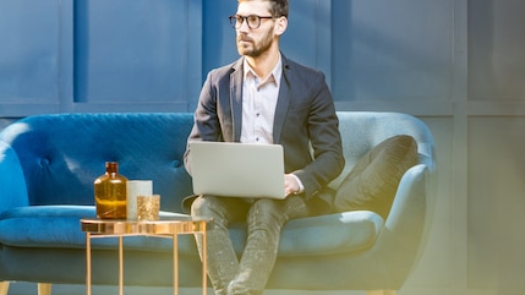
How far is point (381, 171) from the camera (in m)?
6.02
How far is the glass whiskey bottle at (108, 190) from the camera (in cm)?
541.5
